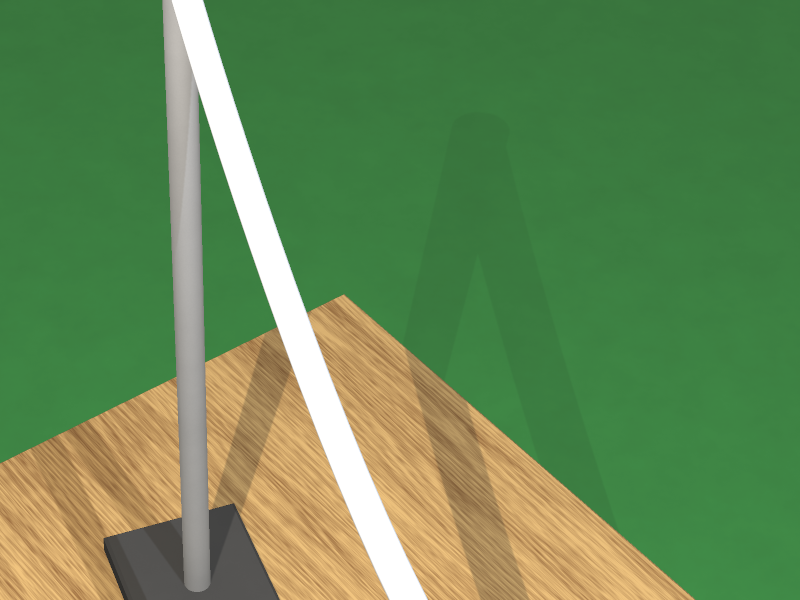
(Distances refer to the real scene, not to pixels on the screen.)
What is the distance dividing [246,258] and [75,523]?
1.39 meters

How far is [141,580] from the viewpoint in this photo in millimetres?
1182

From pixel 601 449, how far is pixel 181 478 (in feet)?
4.30

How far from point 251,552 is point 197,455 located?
0.388ft

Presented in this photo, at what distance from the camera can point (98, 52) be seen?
2935mm

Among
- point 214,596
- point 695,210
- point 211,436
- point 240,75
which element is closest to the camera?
point 214,596

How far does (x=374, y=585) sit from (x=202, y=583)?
0.10 meters

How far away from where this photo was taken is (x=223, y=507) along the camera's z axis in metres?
1.23

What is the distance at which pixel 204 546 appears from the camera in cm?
115.5

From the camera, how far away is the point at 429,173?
2.76 metres

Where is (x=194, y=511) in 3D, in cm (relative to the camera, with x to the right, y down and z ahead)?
(-11.3, 11.6, 113.3)

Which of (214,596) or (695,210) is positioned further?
(695,210)

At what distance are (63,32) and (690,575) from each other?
1.28 metres

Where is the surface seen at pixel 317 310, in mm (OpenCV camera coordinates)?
(-55, 7, 1385)

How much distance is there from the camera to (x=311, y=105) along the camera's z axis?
9.389 ft

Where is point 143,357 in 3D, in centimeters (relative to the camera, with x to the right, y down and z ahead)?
(-30.7, 6.9, 246.5)

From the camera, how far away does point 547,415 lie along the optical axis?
7.944ft

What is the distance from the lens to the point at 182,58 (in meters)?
0.93

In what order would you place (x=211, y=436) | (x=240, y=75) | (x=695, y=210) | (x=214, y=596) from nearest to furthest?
1. (x=214, y=596)
2. (x=211, y=436)
3. (x=695, y=210)
4. (x=240, y=75)

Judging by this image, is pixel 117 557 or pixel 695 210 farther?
pixel 695 210

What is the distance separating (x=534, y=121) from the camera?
2857mm

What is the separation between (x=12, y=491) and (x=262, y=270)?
438 mm

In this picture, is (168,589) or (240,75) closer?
(168,589)
